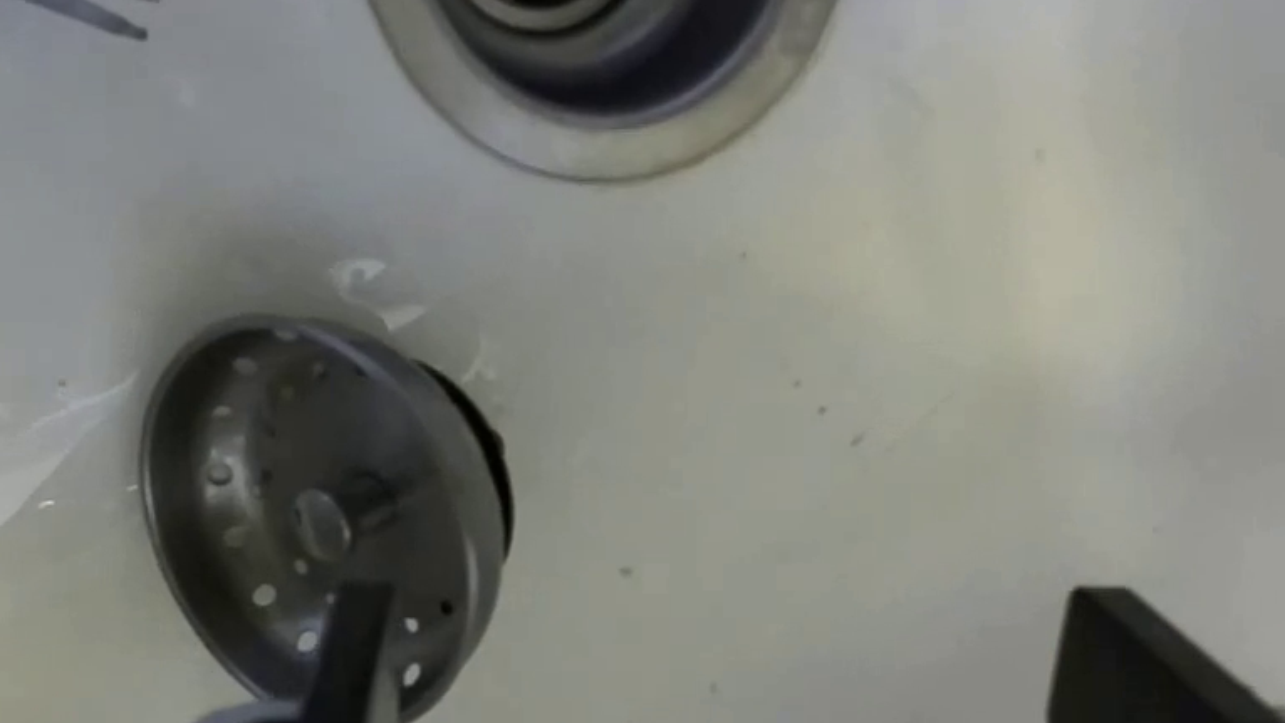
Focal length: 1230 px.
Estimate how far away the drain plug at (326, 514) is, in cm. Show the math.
True size: about 7.5 cm
Edges: (139, 477), (507, 551)
Apparent size = sqrt((507 - 139)^2 + (551 - 477)^2) = 375 px
Depth = focal length * true size / apparent size = 1230 * 7.5 / 375 = 24.6 cm
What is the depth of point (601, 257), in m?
0.269
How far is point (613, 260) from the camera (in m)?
0.270
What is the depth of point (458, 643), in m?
0.231
